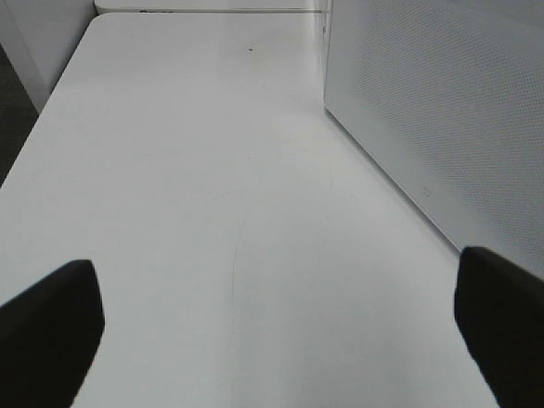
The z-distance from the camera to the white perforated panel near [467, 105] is 0.327 meters.
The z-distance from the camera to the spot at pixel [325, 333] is 0.374 meters.
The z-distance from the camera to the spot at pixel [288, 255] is 0.420 meters.
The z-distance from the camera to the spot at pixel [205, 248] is 0.427 meters.
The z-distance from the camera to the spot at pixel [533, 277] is 0.101 meters.
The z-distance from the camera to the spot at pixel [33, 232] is 0.445 meters.
